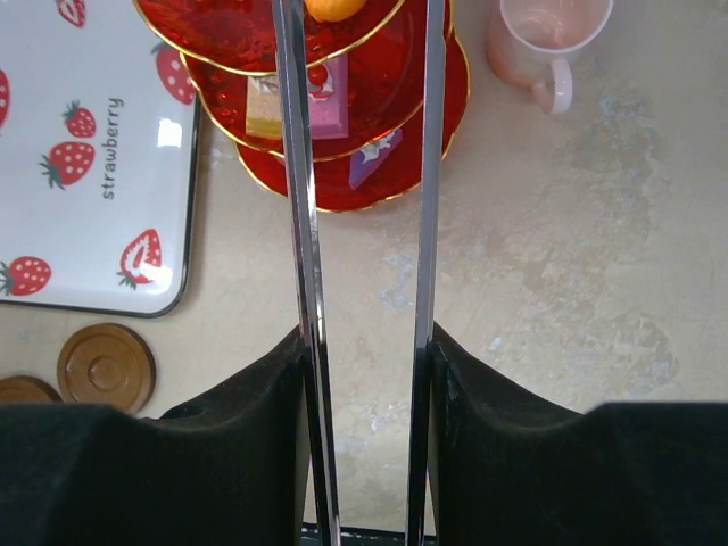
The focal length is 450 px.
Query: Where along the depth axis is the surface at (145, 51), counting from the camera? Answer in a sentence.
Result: The distance from the camera to the surface at (145, 51) is 18.5 inches.
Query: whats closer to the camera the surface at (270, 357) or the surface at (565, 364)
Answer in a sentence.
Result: In the comparison between the surface at (270, 357) and the surface at (565, 364), the closer to the camera is the surface at (270, 357).
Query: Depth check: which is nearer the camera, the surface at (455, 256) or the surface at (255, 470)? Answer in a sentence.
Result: The nearer to the camera, of the surface at (455, 256) and the surface at (255, 470), is the surface at (255, 470).
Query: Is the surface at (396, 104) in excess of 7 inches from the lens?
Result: yep
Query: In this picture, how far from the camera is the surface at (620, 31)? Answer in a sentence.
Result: Looking through the camera, the surface at (620, 31) is about 16.9 inches away.
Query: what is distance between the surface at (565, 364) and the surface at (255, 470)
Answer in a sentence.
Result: The surface at (255, 470) lies at a distance from the surface at (565, 364) of about 17.2 inches.
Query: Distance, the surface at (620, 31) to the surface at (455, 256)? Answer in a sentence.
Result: The straight-line distance between the surface at (620, 31) and the surface at (455, 256) is 10.7 inches.
